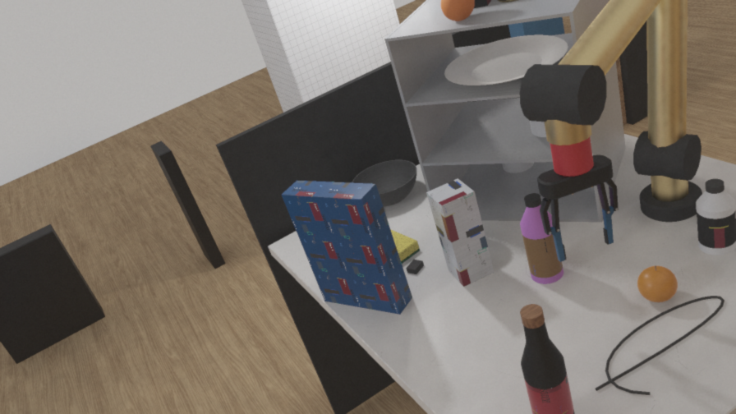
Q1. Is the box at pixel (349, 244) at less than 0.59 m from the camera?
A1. no

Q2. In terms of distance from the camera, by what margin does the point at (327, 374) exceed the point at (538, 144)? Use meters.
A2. Close to 0.54 m.

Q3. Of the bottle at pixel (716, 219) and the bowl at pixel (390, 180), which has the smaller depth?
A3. Should be the bottle.

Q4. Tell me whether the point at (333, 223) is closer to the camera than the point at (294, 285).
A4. yes

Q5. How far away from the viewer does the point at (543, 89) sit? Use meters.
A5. The camera is 1.01 m from the point at (543, 89).

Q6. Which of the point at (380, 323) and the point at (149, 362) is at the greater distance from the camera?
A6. Looks like the point at (149, 362).

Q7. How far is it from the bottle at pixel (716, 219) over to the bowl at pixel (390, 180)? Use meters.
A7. The distance is about 0.84 m.

